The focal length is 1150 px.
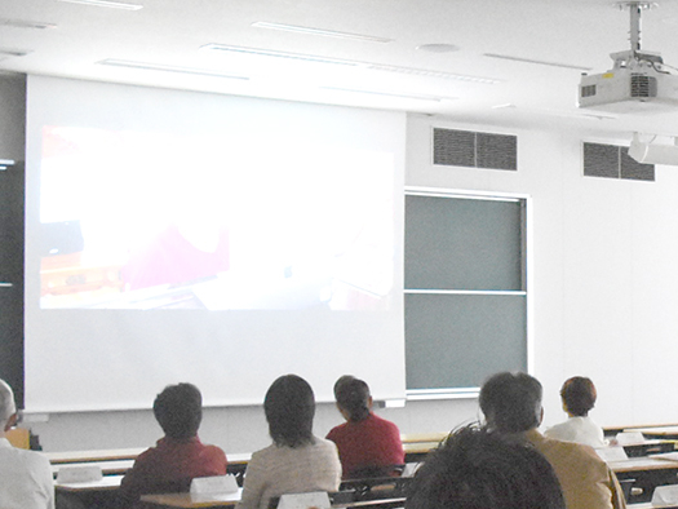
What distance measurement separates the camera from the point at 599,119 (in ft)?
34.2

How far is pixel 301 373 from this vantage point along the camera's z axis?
9.48 meters

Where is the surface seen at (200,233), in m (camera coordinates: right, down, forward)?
(-1.09, -0.17, 9.01)

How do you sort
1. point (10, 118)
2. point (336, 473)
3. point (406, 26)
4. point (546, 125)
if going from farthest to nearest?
point (546, 125) → point (10, 118) → point (406, 26) → point (336, 473)

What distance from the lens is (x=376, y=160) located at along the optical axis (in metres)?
9.80

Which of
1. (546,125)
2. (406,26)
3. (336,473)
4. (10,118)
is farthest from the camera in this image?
(546,125)

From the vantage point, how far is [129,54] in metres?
7.70

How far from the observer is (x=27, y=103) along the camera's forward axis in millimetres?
8264

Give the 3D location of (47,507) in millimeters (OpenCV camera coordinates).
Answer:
(-975, 843, 3838)

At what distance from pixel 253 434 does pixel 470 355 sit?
2352 mm

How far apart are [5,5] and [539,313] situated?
6353 millimetres

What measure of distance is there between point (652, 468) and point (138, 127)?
474cm

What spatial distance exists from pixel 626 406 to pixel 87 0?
7.53m

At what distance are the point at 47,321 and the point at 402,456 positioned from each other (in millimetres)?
3567

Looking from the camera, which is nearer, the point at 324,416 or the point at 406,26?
the point at 406,26

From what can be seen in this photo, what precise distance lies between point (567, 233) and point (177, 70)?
4774 mm

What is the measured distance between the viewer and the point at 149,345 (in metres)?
8.78

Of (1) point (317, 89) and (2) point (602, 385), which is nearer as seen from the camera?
(1) point (317, 89)

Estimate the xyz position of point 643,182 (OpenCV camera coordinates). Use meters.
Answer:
(3.18, -0.75, 11.95)

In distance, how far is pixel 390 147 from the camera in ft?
32.4

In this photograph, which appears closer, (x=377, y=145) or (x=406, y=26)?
(x=406, y=26)

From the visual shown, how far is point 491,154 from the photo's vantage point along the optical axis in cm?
1080

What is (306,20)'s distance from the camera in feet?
22.0
